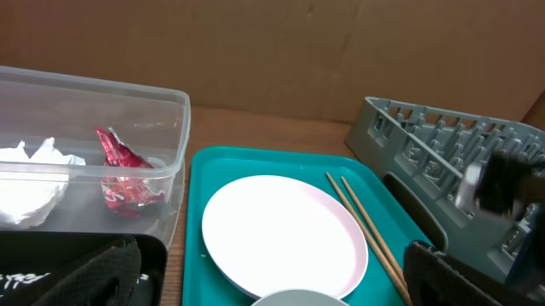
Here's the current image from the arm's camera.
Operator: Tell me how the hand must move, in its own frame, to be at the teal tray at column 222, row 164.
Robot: Left by 77 millimetres / down by 129 millimetres / forward by 302 millimetres
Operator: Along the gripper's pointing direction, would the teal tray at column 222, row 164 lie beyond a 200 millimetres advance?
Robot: Yes
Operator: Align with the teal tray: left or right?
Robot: Left
